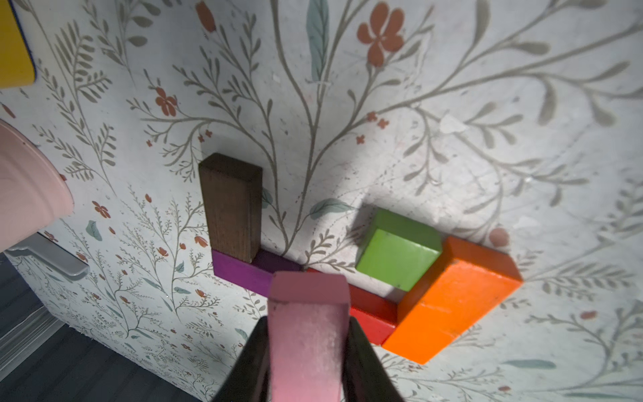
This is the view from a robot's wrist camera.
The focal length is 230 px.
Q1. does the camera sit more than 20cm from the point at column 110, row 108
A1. No.

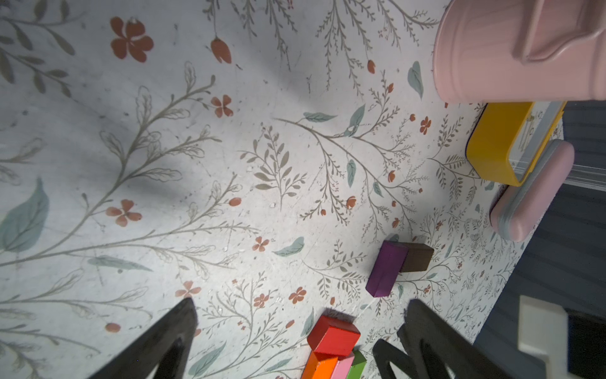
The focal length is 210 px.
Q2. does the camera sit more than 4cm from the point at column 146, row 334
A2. Yes.

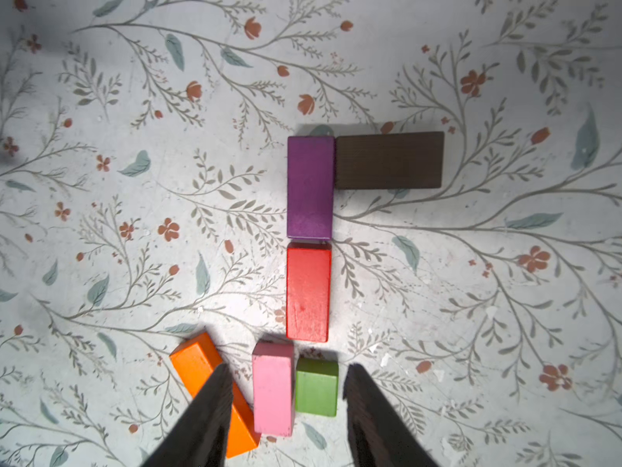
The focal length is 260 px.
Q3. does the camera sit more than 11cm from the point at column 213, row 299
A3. Yes.

